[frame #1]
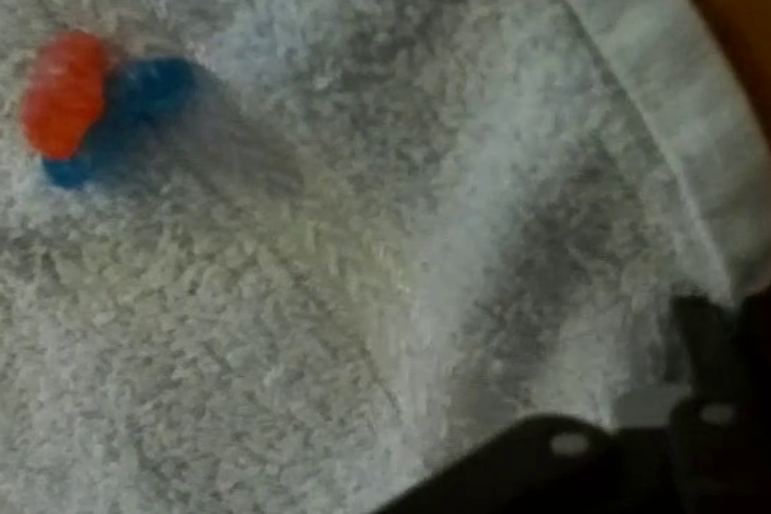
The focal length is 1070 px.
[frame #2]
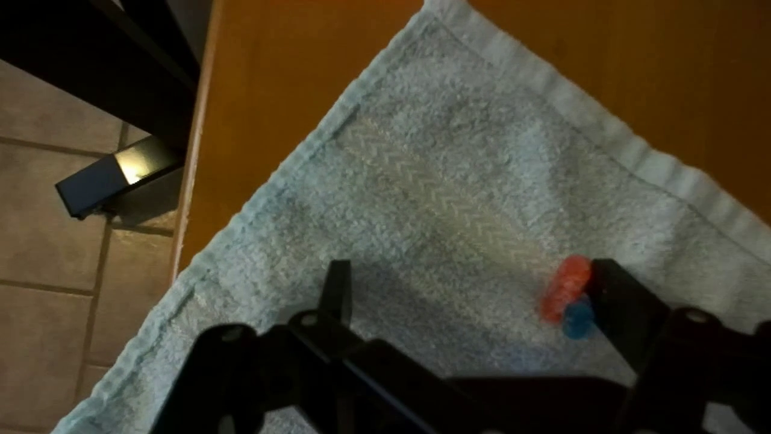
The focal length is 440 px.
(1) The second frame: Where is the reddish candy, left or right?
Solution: Right
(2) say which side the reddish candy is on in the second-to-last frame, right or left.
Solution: Left
